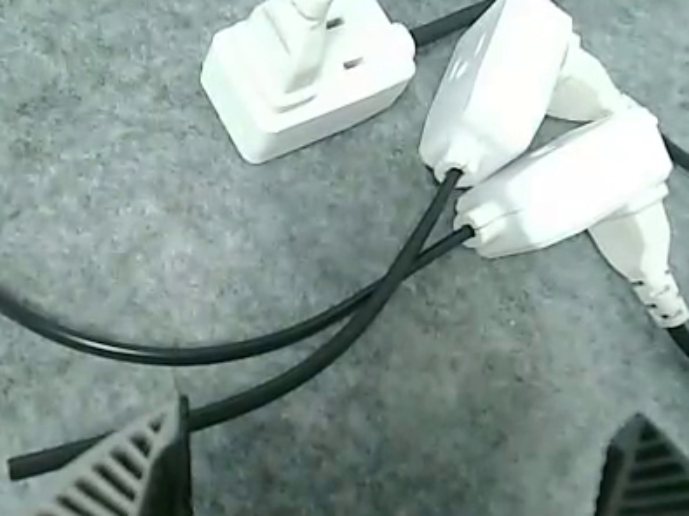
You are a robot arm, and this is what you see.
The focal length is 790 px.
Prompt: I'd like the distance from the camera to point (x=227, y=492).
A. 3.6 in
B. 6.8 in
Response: B

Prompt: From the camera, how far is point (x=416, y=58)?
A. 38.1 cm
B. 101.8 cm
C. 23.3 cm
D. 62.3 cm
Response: C

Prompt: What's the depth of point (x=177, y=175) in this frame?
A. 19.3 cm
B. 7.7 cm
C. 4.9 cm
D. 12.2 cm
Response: A

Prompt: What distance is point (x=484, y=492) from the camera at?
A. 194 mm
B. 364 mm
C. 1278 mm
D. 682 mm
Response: A

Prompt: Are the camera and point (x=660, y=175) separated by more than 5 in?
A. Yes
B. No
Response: A

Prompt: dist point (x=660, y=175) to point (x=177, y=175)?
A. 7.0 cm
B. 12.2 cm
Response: B

